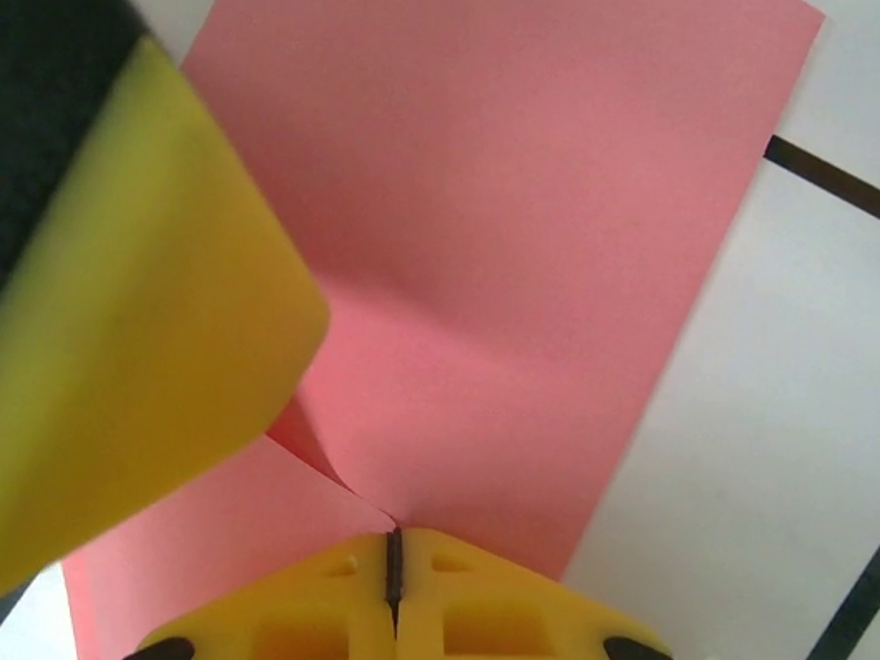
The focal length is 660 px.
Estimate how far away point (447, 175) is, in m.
0.11
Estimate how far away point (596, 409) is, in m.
0.10
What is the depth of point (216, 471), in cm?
10.4
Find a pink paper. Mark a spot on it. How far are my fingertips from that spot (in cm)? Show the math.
Where the fingertips would meet: pixel (395, 570), depth ≈ 9.3 cm
Pink paper: pixel (258, 512), depth ≈ 10.1 cm
Ahead = object depth - fingertip depth = 10.1 - 9.3 = 0.8 cm
Right of the fingertips ≈ -2.1 cm
Down from the fingertips ≈ -0.6 cm
Straight-line distance = √(ahead² + right² + down²) = √(0.8² + (-2.1)² + (-0.6)²) = 2.3 cm
